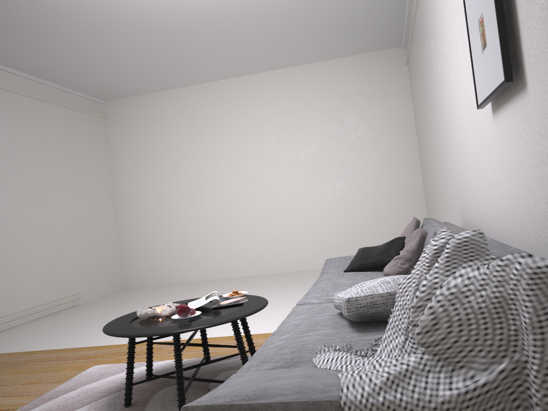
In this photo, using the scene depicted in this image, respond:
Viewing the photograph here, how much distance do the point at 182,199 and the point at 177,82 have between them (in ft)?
6.22

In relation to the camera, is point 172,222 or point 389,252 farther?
point 172,222

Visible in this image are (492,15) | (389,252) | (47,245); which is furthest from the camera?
(47,245)

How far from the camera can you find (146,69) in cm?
676

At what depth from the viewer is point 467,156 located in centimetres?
321

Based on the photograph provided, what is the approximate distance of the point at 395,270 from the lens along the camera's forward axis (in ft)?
10.2

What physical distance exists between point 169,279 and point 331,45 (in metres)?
4.54

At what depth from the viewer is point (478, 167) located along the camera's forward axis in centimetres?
290

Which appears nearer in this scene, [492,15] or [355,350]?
[355,350]

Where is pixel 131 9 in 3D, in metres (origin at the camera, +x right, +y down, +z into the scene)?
(-1.65, -2.01, 4.85)

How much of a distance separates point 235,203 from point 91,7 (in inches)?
146

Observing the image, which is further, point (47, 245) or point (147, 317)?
point (47, 245)

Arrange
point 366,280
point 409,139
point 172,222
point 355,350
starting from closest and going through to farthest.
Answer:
point 355,350, point 366,280, point 409,139, point 172,222

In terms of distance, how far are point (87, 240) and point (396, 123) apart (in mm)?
5015

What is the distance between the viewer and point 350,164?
7.33 metres

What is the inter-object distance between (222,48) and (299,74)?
157cm

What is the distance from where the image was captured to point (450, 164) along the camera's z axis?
403cm

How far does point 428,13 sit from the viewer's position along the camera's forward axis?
13.7 feet

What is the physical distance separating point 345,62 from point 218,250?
3.59 m

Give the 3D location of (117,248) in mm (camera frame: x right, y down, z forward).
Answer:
(-2951, 707, 7973)

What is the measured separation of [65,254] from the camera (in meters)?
6.68

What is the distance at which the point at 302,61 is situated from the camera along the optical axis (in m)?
7.29

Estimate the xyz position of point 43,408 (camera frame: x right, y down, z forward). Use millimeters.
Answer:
(-1427, 1157, 2714)
